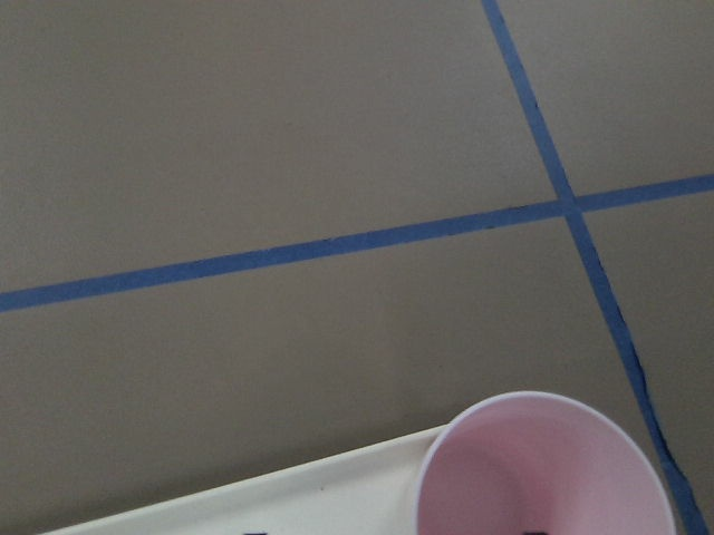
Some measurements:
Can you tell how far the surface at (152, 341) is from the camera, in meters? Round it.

Maybe 0.25 m.

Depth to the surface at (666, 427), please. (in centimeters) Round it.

That's 24 cm.

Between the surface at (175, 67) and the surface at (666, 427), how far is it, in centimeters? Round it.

Roughly 32 cm in a straight line.

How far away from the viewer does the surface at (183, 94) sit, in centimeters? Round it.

Its depth is about 30 cm.

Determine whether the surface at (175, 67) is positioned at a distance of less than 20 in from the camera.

yes

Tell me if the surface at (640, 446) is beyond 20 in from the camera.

no

